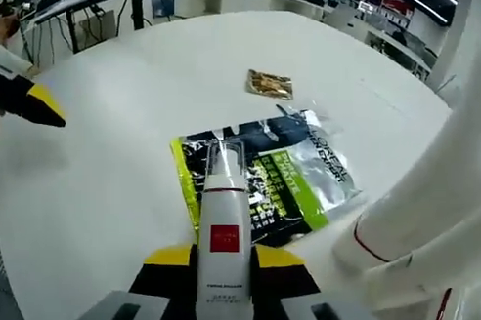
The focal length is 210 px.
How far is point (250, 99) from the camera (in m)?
0.24
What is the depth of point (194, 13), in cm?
295.6
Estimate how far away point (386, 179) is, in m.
0.18
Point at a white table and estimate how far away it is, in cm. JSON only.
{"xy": [112, 175], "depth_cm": 15.7}
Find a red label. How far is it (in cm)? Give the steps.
Location: (224, 234)
Edge pixels: (210, 238), (239, 238)
Size in pixels = 239 - 210 = 29 px
Real size ≈ 1.5 cm
Depth = focal length * real size / size in pixels = 210 * 1.5 / 29 = 10.9 cm
